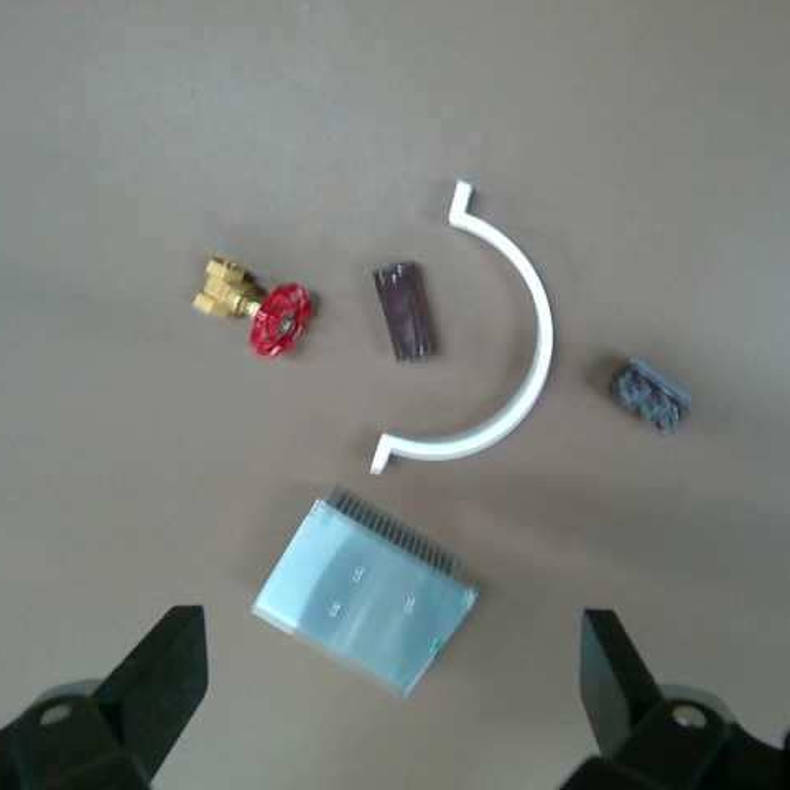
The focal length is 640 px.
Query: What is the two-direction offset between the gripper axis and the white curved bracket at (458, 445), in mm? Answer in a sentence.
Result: Jog 27 mm to the right and 9 mm up.
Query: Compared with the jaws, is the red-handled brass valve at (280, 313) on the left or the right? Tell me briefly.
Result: My answer: left.
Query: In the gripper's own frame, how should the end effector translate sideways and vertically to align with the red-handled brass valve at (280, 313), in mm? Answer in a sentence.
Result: Aligning the claw with the red-handled brass valve at (280, 313) in gripper coordinates takes 87 mm to the left and 97 mm up.
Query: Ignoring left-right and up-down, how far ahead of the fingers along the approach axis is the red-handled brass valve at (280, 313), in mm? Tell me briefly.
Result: About 249 mm, forward only.
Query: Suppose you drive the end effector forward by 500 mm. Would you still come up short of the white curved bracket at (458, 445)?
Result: No
